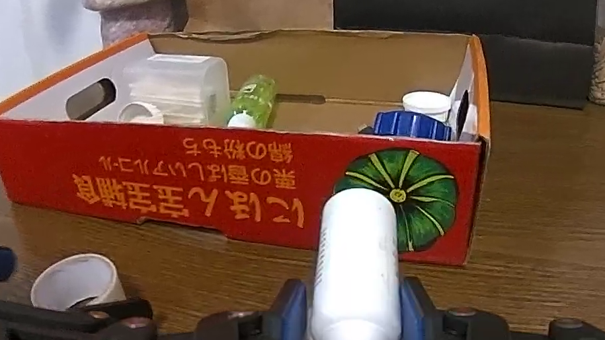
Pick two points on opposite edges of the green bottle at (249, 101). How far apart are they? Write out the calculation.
Real span ≈ 3.4 cm
Edge pixels: (233, 98), (273, 106)
Span in pixels = sqrt((273 - 233)^2 + (106 - 98)^2) = 41 px
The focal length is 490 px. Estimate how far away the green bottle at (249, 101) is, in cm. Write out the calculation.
Distance from the camera = focal length * real span / span in pixels = 490 * 3.4 / 41 = 40.6 cm
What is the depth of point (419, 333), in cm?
10.5
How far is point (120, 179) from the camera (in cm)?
26.5
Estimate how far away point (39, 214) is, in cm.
29.4
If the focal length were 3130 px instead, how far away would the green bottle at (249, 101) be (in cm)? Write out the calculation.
Distance from the camera = focal length * real span / span in pixels = 3130 * 3.4 / 41 = 259.6 cm
